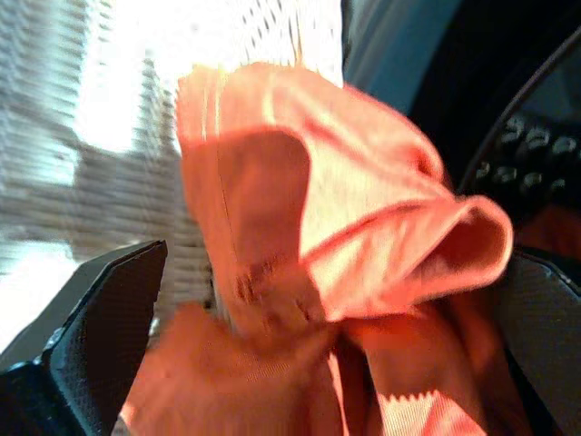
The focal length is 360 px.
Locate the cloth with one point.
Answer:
(336,264)

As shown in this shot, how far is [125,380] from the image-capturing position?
0.273 feet

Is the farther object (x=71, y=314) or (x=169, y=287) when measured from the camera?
(x=169, y=287)

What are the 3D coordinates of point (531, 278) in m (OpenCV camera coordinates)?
(0.058, 0.015, 0.084)

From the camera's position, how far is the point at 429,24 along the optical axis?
11.3cm

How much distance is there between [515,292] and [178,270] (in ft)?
0.467

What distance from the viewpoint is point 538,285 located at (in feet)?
0.269

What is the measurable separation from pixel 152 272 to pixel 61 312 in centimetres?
3.2

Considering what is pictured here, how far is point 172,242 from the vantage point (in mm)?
175

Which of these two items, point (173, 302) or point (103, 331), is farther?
point (173, 302)

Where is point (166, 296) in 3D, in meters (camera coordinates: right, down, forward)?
(-0.060, 0.039, 0.175)

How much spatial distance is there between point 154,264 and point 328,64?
100mm

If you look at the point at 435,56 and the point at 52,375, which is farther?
the point at 435,56

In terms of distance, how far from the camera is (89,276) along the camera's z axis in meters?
0.078

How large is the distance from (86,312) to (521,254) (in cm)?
9.9

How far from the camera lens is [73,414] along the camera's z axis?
64 mm

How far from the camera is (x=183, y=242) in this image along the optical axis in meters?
0.178

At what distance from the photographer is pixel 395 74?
12.6 cm
